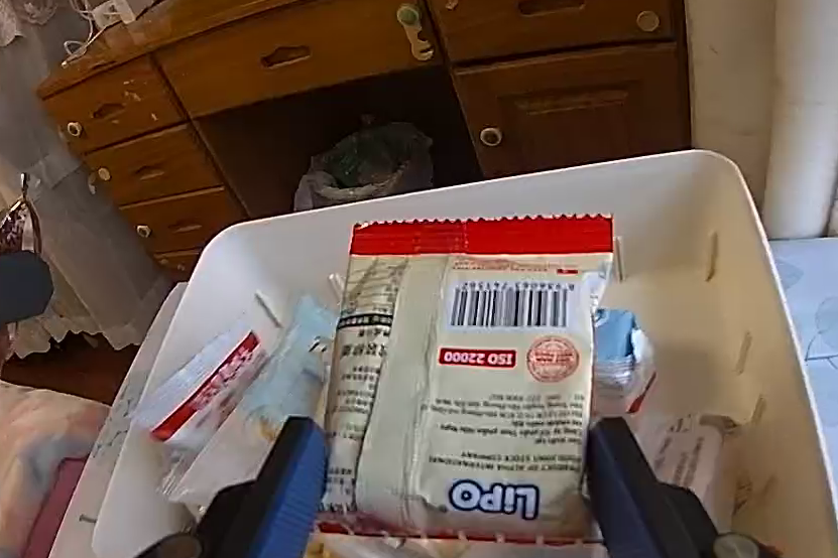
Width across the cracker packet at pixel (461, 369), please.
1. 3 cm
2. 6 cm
2. 6 cm
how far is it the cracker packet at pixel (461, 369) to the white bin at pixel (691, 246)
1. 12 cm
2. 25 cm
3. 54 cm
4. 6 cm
2. 25 cm
